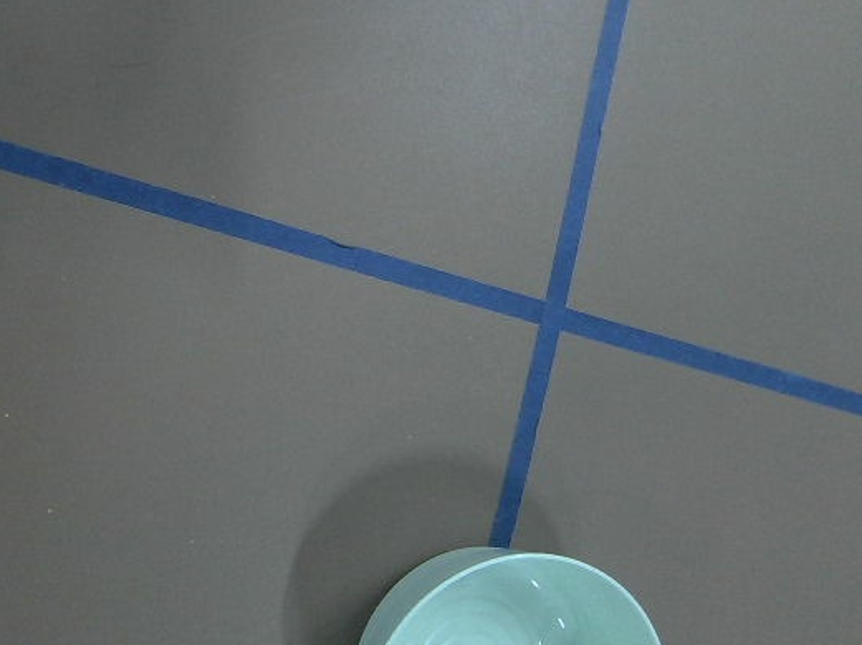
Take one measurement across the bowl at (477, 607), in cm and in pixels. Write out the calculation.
True span: about 9.4 cm
Edges: (378, 608), (641, 608)
Apparent span = 641 - 378 = 263 px
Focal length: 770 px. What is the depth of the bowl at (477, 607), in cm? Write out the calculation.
Distance = focal length * true span / apparent span = 770 * 9.4 / 263 = 27.5 cm
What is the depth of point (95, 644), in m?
0.276
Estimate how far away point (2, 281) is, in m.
0.273
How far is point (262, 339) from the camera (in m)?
0.293
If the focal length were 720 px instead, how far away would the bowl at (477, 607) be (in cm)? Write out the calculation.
Distance = focal length * true span / apparent span = 720 * 9.4 / 263 = 25.7 cm
